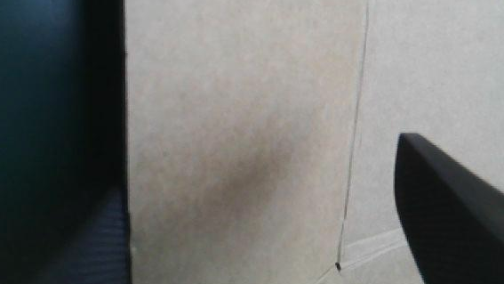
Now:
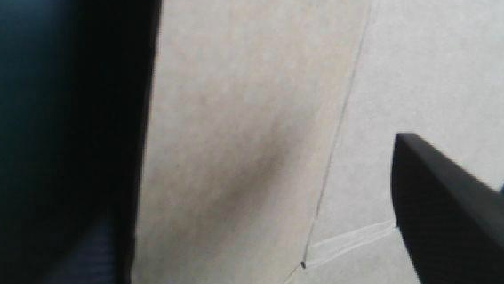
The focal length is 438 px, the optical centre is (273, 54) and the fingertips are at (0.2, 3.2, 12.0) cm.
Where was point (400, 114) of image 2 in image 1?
[421, 111]
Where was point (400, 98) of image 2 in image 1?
[418, 95]
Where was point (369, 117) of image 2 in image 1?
[386, 116]
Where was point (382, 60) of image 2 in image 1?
[391, 58]
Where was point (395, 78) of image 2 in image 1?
[408, 76]
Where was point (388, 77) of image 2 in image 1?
[400, 74]
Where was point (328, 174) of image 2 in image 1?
[351, 174]
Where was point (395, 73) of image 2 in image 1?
[407, 70]
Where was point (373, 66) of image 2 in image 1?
[382, 64]
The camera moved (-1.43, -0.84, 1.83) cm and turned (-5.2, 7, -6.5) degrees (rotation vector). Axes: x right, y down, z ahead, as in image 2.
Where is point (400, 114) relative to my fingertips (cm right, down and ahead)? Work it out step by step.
Same point in image 1: (421, 111)
Lens distortion: small
With the camera's turn undone = (421, 111) rotated by (5.2, -7, 6.5) degrees = (358, 83)
Shift in x = 358 - 400 = -42 px
Pixels from centre = 358 - 273 = 85 px
Depth = (focal length × move right - pixels from centre × move ahead) / shift = (438 × (-1.43) - 85 × 1.83) / (-42) = (-626.34 - 155.55) / (-42) = -781.89 / (-42) = 18.6 cm
Right of the camera = (x - centre x) × depth / focal length = (400 - 273) × 18.6 / 438 = 5.4 cm
Down from the camera = (y - centre y) × depth / focal length = (114 - 54) × 18.6 / 438 = 2.5 cm
Offset = (right, down, depth) - fingertips = (5.4, 2.5, 18.6) - (0.2, 3.2, 12.0) = (5.2, -0.7, 6.6) cm
If I closed now, would that point be between the fingertips? no
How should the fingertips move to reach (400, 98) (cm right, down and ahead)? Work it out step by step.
Same point in image 1: (418, 95)
Lens distortion: small
With the camera's turn undone = (418, 95) rotated by (5.2, -7, 6.5) degrees = (357, 67)
Shift in x = 357 - 400 = -43 px
Pixels from centre = 357 - 273 = 84 px
Depth = (focal length × move right - pixels from centre × move ahead) / shift = (438 × (-1.43) - 84 × 1.83) / (-43) = (-626.34 - 153.72) / (-43) = -780.06 / (-43) = 18.1 cm
Right of the camera = (x - centre x) × depth / focal length = (400 - 273) × 18.1 / 438 = 5.2 cm
Down from the camera = (y - centre y) × depth / focal length = (98 - 54) × 18.1 / 438 = 1.8 cm
Offset = (right, down, depth) - fingertips = (5.2, 1.8, 18.1) - (0.2, 3.2, 12.0) = (5.0, -1.4, 6.1) cm
If I closed now, would that point be between the fingertips? no
